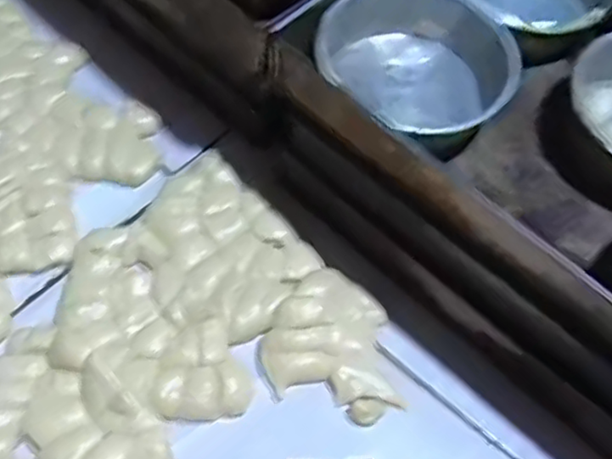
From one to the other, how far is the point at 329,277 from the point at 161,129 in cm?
24.6

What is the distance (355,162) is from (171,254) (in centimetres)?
18.7

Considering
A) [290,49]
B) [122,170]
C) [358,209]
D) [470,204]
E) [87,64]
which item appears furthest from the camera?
[87,64]

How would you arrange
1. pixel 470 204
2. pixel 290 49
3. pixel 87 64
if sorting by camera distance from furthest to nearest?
pixel 87 64, pixel 290 49, pixel 470 204

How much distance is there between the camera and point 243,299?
1.938 ft

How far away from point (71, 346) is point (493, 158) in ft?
1.273

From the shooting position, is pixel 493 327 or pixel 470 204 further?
pixel 493 327

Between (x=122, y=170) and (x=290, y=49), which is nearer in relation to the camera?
(x=290, y=49)

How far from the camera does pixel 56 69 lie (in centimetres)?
72.6

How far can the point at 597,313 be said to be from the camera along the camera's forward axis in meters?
0.466

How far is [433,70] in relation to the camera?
62.0cm

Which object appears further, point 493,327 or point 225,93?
point 225,93

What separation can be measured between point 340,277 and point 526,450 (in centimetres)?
21.2

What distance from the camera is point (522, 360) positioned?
1.834 feet

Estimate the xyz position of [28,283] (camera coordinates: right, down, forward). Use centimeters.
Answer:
(-25.5, 5.0, 58.4)

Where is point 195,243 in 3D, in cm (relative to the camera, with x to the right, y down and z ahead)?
(-10.4, 1.4, 61.6)

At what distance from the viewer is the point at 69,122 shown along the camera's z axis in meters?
0.671

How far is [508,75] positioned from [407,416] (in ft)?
0.949

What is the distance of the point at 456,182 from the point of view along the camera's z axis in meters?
0.485

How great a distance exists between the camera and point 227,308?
0.584 m

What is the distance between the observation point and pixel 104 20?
0.787 meters

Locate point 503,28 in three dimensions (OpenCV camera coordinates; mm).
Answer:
(158, -160, 594)
